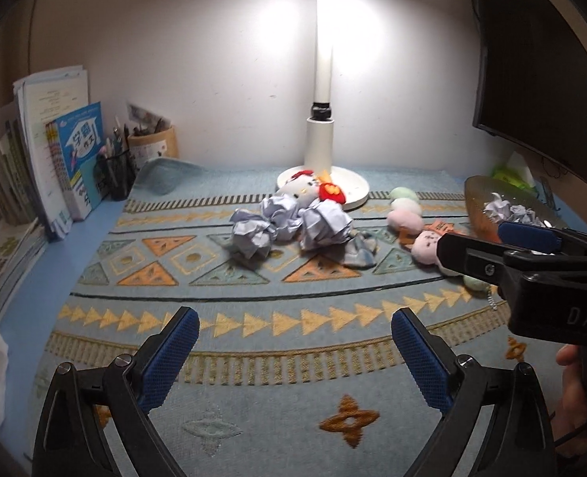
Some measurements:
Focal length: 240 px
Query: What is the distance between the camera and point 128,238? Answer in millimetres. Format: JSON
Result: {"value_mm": 295}
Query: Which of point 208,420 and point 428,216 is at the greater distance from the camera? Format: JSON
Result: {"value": "point 428,216"}
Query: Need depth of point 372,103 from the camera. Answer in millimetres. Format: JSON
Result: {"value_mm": 404}
